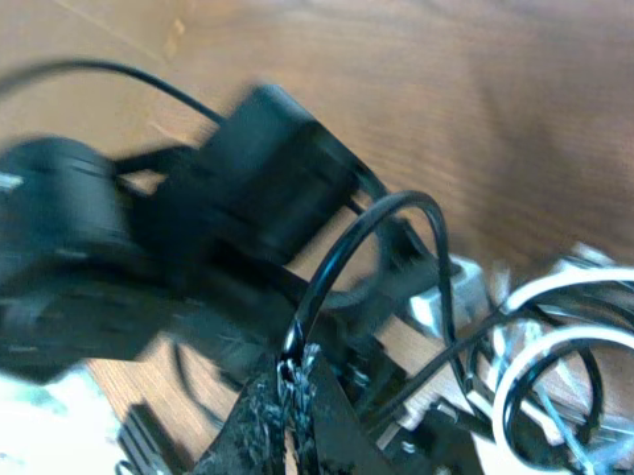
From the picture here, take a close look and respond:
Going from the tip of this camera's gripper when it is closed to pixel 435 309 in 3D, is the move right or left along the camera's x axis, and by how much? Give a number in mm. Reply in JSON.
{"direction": "right", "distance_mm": 69}

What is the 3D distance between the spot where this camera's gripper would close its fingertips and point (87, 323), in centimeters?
8.2

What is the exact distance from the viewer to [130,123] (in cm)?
81.9

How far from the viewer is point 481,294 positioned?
9.49 inches

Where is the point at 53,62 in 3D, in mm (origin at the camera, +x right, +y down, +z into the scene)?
(-452, -301, 693)

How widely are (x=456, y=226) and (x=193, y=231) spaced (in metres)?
0.286

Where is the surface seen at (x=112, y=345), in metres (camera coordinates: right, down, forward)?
(-0.074, 0.039, 0.149)

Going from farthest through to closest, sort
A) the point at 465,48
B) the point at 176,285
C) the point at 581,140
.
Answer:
1. the point at 465,48
2. the point at 581,140
3. the point at 176,285

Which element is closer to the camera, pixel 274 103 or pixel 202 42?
pixel 274 103

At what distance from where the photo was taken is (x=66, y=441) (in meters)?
0.895

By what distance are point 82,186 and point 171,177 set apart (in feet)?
0.143

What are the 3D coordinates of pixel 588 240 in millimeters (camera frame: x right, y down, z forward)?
(200, 2, 333)

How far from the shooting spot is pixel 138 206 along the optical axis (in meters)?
0.184

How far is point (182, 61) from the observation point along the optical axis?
0.780 meters

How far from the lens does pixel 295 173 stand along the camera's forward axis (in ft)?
0.567

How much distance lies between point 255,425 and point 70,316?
0.315 ft

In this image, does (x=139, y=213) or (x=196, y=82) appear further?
(x=196, y=82)

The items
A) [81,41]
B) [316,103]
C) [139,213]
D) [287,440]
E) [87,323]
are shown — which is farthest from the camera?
[81,41]

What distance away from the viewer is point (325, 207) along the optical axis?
18.6 cm

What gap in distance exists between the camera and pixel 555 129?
14.31 inches

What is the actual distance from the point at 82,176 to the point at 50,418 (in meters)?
0.976

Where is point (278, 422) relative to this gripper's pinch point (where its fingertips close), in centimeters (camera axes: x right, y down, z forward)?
(0.2, -0.4, -2.6)

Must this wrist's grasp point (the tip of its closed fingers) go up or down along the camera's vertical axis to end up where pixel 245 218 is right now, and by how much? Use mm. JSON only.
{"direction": "up", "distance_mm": 42}

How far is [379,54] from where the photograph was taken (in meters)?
0.493

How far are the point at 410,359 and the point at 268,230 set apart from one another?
26.3cm

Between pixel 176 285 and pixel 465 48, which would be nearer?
pixel 176 285
